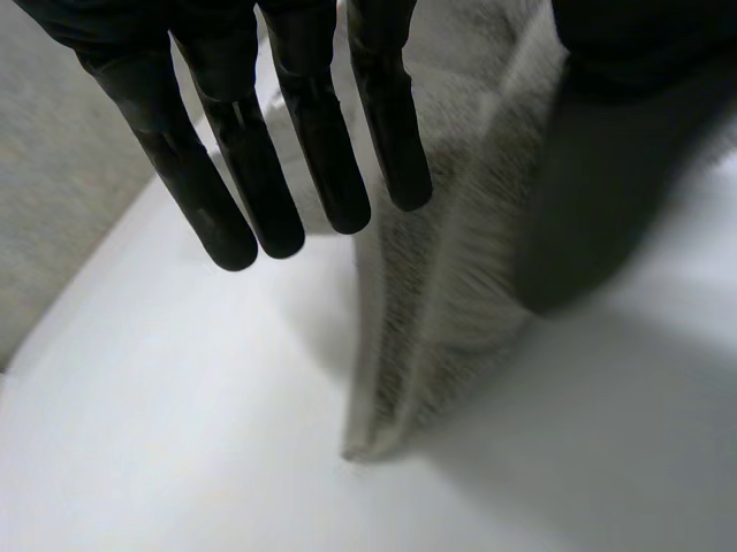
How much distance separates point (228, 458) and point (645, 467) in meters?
0.19

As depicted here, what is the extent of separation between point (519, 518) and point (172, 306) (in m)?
0.32

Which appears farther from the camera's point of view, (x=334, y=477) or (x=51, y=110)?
(x=51, y=110)

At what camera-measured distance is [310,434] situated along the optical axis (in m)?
0.21

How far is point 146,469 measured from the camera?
27.8 cm

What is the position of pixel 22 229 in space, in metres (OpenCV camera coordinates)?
(-0.448, -0.065, 0.578)

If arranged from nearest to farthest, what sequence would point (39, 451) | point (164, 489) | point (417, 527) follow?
point (417, 527), point (164, 489), point (39, 451)

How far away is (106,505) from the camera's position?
0.28 meters

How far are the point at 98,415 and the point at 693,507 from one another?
0.38 m

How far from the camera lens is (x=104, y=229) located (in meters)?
0.63

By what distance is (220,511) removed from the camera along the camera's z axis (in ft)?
0.73

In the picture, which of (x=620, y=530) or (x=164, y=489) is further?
(x=164, y=489)

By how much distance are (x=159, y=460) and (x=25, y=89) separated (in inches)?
20.26

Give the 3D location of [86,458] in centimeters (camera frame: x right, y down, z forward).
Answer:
(-20.8, 13.2, 33.0)

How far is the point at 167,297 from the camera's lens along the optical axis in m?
0.39

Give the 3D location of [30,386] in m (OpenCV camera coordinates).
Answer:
(-0.375, 0.119, 0.495)

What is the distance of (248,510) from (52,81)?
23.15 inches

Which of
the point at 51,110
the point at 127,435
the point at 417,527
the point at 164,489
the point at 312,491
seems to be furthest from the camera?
the point at 51,110

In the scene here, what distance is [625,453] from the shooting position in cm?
14.2

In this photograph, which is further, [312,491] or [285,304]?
[285,304]

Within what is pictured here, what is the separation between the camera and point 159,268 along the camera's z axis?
0.44 m

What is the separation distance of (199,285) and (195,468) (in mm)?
157

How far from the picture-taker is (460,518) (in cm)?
15.9
